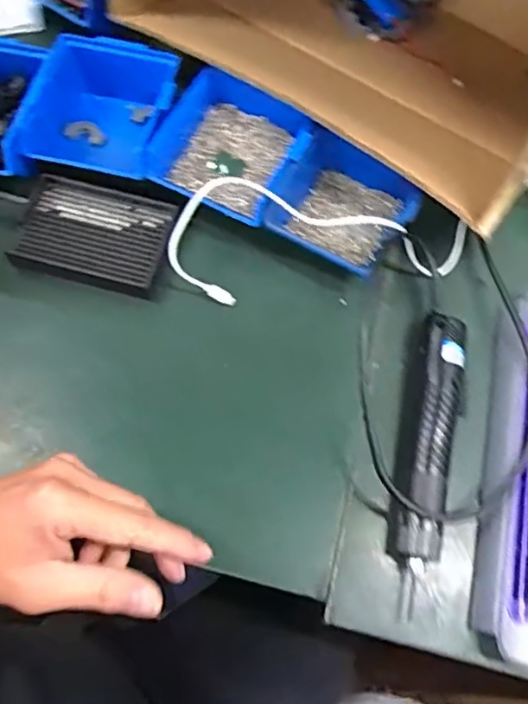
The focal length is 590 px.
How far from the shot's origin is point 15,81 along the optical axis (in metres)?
0.584

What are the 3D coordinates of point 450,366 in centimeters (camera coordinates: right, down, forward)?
(15.4, 1.2, 48.2)

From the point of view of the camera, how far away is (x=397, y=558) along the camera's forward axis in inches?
17.73

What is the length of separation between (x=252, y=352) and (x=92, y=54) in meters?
0.330

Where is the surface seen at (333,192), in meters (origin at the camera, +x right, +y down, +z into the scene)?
(0.069, -0.158, 0.582)

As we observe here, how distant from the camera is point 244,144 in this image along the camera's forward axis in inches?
22.89

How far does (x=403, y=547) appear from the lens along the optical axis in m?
0.439

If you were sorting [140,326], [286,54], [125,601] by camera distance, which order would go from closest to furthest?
[125,601]
[140,326]
[286,54]

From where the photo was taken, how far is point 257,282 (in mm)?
549

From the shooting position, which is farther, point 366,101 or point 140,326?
point 366,101

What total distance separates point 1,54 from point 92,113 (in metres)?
0.100

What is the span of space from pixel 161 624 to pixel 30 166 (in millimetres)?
504

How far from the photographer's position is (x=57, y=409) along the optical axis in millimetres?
530

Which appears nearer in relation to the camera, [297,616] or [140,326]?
[140,326]

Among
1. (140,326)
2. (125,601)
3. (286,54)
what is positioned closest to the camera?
(125,601)

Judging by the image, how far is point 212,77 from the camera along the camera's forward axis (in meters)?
0.542

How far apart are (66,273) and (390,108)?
0.355m

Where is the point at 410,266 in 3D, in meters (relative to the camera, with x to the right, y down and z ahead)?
(0.137, -0.080, 0.550)

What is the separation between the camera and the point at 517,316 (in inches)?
20.21

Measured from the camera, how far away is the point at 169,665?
63.4cm

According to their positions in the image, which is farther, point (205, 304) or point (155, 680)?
point (155, 680)

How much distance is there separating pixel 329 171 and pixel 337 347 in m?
0.182

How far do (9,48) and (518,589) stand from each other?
25.81 inches
